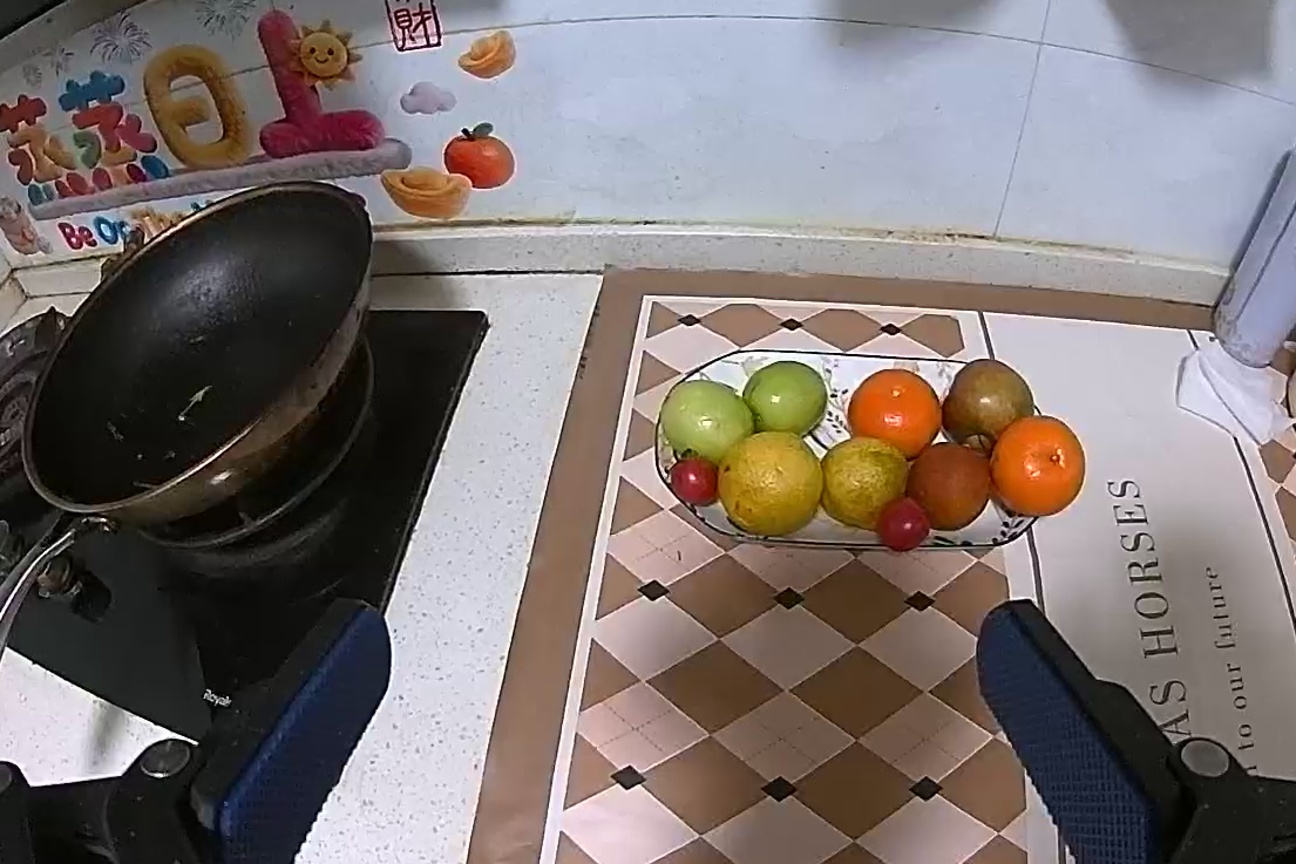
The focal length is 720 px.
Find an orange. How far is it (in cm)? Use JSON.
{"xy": [893, 405], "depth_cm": 45.0}
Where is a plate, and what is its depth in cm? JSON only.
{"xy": [990, 531], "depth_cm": 42.6}
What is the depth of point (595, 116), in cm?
53.1
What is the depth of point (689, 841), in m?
0.331
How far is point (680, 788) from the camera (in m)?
0.351
